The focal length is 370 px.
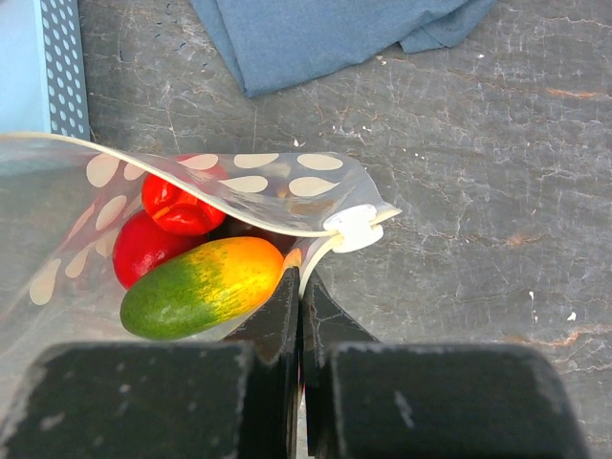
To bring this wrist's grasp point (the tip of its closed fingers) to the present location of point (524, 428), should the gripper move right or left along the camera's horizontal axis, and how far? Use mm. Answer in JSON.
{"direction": "right", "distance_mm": 19}

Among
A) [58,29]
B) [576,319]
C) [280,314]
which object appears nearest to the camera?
[280,314]

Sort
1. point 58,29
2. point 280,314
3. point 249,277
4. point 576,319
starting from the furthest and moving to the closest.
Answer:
point 576,319
point 58,29
point 249,277
point 280,314

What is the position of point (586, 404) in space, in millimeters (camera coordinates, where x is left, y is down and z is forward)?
(-281, 174, 370)

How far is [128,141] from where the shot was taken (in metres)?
0.372

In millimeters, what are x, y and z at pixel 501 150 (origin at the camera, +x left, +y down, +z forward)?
(-205, -84, 388)

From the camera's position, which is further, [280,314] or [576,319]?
[576,319]

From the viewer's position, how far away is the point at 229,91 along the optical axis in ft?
1.250

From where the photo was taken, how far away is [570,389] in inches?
14.58

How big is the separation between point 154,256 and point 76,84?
0.202 m

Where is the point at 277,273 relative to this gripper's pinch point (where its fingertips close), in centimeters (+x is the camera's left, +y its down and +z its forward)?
(1.8, 1.4, 11.7)

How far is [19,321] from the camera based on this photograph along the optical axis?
35.3 cm

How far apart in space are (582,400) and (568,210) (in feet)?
0.627

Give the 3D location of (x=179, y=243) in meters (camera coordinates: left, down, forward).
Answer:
(0.098, 0.010, 0.288)

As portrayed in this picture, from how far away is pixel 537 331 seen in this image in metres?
0.374

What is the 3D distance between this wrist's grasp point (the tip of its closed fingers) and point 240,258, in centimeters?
11.9

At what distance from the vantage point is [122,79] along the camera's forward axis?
37.7 cm

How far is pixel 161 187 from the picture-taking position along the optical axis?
0.842 feet

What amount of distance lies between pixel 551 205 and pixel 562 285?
8.3 centimetres

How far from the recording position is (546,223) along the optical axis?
1.259ft

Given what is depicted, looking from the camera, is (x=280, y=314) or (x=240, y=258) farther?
(x=240, y=258)

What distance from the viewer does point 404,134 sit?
1.264 ft

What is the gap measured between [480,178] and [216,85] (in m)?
0.288

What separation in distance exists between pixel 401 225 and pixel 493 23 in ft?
0.804

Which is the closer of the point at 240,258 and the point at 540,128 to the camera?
the point at 240,258

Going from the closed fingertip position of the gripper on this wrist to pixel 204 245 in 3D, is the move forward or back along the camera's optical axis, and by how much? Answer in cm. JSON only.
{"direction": "forward", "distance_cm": 12.3}
